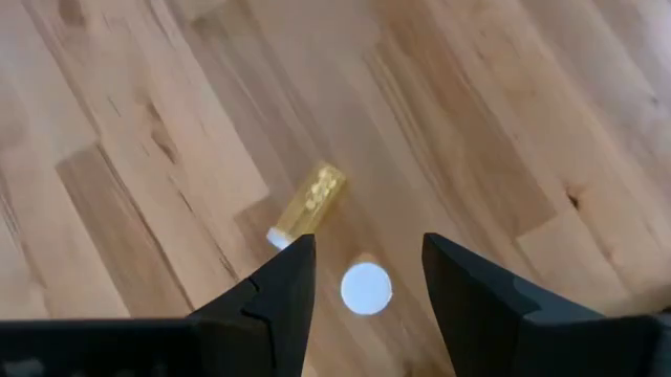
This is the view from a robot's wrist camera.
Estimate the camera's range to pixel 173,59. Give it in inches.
10.1in, roughly.
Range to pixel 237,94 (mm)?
I'd estimate 253mm.
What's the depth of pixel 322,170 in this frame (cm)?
Pixel 322,170 sits about 24.5cm away.
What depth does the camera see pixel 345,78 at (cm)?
Estimated at 25.1cm.
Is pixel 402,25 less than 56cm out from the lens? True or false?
True.
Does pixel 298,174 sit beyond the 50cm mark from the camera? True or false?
False.
